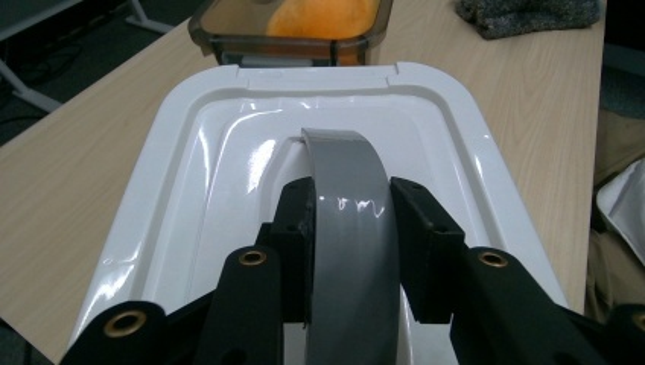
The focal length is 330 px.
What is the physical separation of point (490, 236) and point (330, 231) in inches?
2.84

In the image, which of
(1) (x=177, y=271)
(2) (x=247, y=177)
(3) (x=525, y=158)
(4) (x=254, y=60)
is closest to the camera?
(1) (x=177, y=271)

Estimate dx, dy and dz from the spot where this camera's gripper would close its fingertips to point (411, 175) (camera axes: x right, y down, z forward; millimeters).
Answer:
(30, -11, 33)

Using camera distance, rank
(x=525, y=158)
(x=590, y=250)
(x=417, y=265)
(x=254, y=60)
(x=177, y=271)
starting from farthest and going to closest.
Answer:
(x=590, y=250) > (x=525, y=158) > (x=254, y=60) > (x=177, y=271) > (x=417, y=265)

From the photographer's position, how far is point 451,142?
16.3 centimetres

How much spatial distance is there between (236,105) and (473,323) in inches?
6.18

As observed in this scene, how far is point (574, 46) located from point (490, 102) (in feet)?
0.559

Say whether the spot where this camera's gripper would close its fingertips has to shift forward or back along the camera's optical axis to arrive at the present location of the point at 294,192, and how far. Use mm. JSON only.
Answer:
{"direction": "back", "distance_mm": 22}

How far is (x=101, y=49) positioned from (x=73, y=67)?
0.190 m

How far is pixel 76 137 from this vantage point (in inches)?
15.46

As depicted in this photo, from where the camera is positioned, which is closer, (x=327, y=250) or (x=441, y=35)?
(x=327, y=250)

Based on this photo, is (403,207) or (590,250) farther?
(590,250)

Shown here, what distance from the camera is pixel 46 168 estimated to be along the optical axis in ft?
1.195

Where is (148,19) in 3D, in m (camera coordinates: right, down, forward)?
(-1.100, -1.034, 2.067)

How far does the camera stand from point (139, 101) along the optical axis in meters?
0.426

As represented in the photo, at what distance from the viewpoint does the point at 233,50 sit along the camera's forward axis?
0.258 metres

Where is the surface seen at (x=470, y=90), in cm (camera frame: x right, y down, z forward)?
(17.6, -11.0, 39.2)

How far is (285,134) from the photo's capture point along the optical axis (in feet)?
0.549

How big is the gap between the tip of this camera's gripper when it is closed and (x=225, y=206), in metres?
0.064

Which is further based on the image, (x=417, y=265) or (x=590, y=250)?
(x=590, y=250)

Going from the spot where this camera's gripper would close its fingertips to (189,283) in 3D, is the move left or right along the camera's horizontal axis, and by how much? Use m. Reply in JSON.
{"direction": "left", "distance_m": 0.058}

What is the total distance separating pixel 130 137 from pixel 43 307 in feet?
0.640

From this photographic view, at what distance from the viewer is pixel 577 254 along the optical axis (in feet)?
0.858

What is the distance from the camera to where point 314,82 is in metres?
0.182

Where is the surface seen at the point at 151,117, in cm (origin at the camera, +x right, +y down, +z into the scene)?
(-21.1, -8.0, 40.4)

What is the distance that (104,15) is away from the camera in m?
2.138

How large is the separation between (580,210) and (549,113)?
12.7 cm
